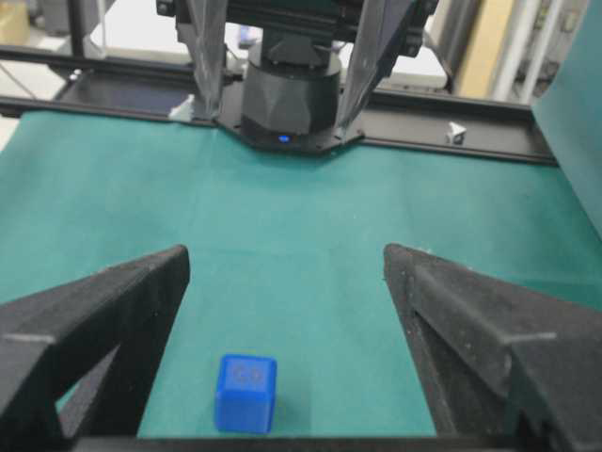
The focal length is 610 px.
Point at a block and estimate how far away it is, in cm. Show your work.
Position in the image: (245, 391)
Opposite edges: (216, 392), (275, 396)
Size in the image = √((275 - 216)² + (396 - 392)²) = 59 px
Physical size ≈ 3.7 cm
Depth = focal length · physical size / size in the image = 610 · 3.7 / 59 = 38.3 cm
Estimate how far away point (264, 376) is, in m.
0.39
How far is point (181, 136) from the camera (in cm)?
69.1
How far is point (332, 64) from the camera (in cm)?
68.6
